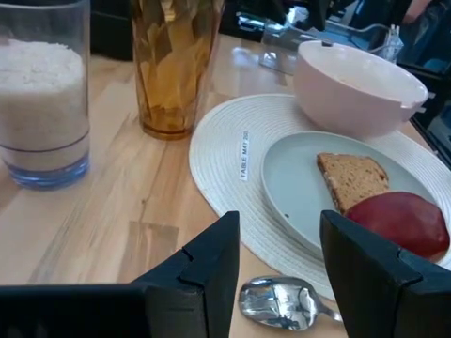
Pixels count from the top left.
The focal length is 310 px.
Along the tool's pointing axis, how far past the tip is the amber cup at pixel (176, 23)? (Unit: cm) Roughly is fine.

19cm

What's the z-distance of the spoon from the camera? (Unit: cm) Roughly is fine.

22cm

Relative to my gripper, is the amber cup on the left or the right?

left

Lateral shift needed to align the end effector with the brown toast slice? (Unit: cm) Roughly is fine.

11cm to the right

How far must the jaws travel forward to reach the level of the brown toast slice? (Unit: cm) Roughly is fine.

23cm

